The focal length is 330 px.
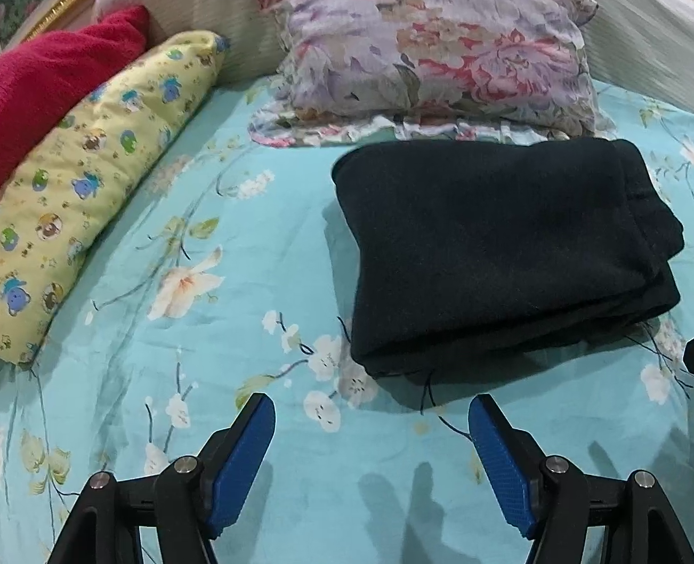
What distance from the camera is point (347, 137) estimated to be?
0.326m

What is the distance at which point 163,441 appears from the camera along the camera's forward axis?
0.546 feet

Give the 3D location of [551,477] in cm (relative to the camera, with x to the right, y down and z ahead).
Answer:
(4.9, 4.7, 5.8)

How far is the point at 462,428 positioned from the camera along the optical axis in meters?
0.157

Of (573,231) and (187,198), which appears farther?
(187,198)

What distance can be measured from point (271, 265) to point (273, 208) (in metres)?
0.064

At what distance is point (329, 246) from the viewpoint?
0.800 feet

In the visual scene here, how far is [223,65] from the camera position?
1.325 feet

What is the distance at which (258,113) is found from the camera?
363mm

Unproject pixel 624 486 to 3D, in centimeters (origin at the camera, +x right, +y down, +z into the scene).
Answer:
(7.4, 5.3, 5.1)

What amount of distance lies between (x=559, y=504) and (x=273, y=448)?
151 mm

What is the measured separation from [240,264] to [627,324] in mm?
297

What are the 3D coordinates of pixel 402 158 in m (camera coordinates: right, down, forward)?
(0.033, -0.076, 0.190)

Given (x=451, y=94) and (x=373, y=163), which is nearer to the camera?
(x=373, y=163)

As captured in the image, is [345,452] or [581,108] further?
[581,108]

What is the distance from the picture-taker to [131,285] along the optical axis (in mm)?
244

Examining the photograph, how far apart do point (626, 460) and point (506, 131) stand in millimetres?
335

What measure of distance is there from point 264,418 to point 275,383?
0.280ft

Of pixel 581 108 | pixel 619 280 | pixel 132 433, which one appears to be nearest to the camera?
pixel 619 280

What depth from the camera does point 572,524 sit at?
41mm

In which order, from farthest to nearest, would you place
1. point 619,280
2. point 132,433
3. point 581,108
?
1. point 581,108
2. point 132,433
3. point 619,280

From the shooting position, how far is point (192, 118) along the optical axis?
0.406 metres

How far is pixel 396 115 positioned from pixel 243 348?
11.35 inches
